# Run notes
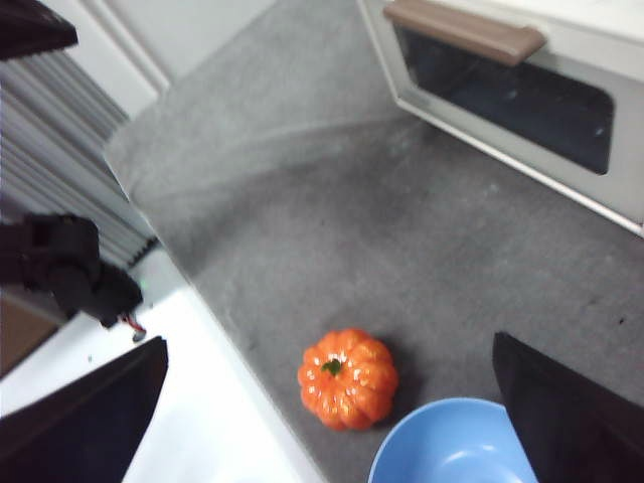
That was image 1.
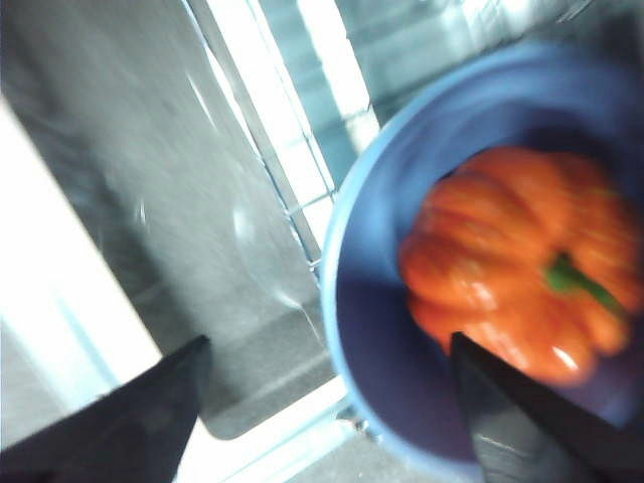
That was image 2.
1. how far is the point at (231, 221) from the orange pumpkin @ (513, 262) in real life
Somewhere around 14.0 centimeters.
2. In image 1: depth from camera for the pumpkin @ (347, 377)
The camera is 35.8 centimeters from the pumpkin @ (347, 377).
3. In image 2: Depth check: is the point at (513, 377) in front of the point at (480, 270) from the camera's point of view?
yep
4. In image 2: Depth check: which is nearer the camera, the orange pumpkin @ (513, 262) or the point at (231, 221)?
The closer one is the orange pumpkin @ (513, 262).
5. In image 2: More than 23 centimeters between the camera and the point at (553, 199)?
nope
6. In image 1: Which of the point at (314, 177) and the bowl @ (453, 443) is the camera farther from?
That's the point at (314, 177).
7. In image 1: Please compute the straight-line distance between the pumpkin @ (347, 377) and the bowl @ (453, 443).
That's roughly 9.0 centimeters.
